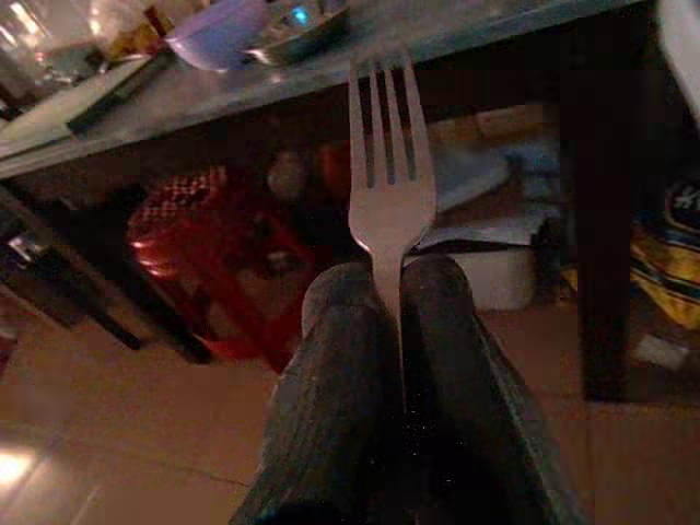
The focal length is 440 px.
The direct distance between the point at 56,85 and the metal fork at 384,175 works out to 1062 mm.
From the lens, the point at 111,286 is about 978 mm away.
The point at 608,76 is at a depth of 345 mm.
The actual distance between the point at 608,76 and the point at 111,286 is close to 992 mm.
A straight line from the point at 271,435 to the point at 520,278 would be 836 mm long.
